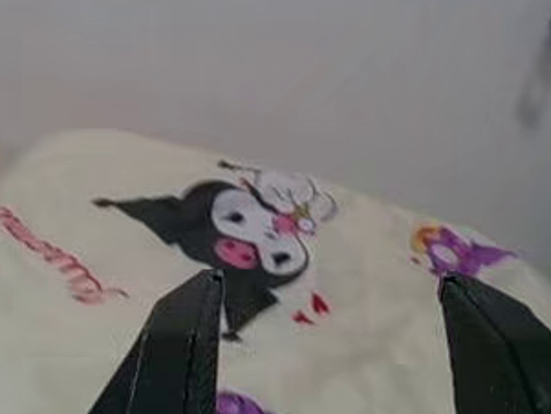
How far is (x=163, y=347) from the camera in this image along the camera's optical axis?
0.09 metres

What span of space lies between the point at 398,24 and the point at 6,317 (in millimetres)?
561

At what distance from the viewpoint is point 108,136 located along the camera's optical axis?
2.731 ft

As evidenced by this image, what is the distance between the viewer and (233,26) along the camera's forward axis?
863mm

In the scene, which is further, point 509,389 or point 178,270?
point 178,270

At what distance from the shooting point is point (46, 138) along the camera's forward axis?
0.81m

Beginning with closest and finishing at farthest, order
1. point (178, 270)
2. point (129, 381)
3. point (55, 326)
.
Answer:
point (129, 381)
point (55, 326)
point (178, 270)

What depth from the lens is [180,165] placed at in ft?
2.64

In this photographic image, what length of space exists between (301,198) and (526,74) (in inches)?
12.51

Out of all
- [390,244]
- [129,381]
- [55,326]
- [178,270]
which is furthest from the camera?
[390,244]

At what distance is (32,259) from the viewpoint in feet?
1.96

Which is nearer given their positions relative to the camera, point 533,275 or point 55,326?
point 55,326

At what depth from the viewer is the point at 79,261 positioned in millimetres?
615

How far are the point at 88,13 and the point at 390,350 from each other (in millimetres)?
515

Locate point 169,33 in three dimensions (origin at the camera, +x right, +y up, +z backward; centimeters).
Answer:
(-12.4, 20.2, -86.4)

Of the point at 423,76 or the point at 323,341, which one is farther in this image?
the point at 423,76

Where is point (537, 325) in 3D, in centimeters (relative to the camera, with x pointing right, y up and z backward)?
(3.2, -1.5, -9.2)

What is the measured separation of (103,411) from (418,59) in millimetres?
845

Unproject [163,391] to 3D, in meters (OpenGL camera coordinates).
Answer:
(-0.012, -0.020, -0.081)

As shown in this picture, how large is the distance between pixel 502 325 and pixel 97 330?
1.601 feet

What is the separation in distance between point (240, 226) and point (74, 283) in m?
0.20

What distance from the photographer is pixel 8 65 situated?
87.4 cm

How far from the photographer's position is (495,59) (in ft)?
2.90
